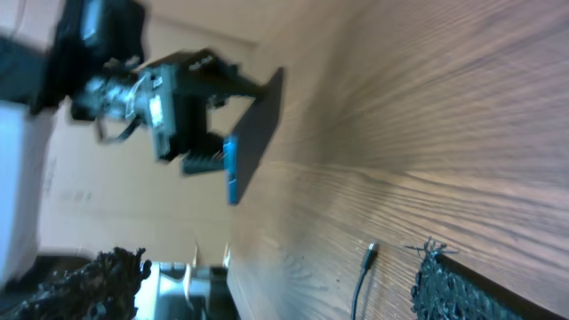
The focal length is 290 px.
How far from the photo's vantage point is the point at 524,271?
0.177 metres

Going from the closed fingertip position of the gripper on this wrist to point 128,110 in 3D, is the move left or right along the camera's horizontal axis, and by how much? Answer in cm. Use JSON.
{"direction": "left", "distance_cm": 14.6}

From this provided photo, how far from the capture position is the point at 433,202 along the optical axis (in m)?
0.244

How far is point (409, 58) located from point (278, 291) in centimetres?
43.5

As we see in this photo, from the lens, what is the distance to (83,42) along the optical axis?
26.6 cm

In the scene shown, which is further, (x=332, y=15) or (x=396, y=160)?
(x=332, y=15)

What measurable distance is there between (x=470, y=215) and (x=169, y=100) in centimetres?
25.7

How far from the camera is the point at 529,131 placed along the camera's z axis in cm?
18.4

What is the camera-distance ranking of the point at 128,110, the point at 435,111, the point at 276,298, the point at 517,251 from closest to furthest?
the point at 517,251 < the point at 435,111 < the point at 128,110 < the point at 276,298

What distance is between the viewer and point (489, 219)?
0.199m

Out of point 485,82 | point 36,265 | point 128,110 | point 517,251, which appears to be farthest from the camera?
point 36,265

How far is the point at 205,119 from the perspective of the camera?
1.059 ft

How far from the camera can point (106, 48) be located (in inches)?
10.73

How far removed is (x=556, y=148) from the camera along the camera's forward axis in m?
0.170

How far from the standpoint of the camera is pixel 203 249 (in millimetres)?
1028

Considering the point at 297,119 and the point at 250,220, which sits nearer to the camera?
the point at 297,119

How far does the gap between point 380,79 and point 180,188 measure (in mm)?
830

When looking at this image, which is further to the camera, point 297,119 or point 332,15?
point 297,119

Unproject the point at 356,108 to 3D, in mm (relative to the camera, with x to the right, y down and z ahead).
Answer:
(95, -64, 366)

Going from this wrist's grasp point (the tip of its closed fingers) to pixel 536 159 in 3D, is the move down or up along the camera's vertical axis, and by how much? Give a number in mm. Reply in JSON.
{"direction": "up", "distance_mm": 34}

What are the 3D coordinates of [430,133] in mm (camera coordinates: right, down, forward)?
(133, -22, 256)

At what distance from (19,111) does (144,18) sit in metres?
0.145

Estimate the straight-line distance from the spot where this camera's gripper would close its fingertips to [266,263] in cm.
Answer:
53.8

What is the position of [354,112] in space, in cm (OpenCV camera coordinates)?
(9.3, -5.9, 36.9)

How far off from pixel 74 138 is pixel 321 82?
816 millimetres

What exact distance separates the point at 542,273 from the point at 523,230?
0.025 m

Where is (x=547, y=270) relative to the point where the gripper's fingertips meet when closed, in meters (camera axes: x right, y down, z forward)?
(0.155, 0.030, 0.072)
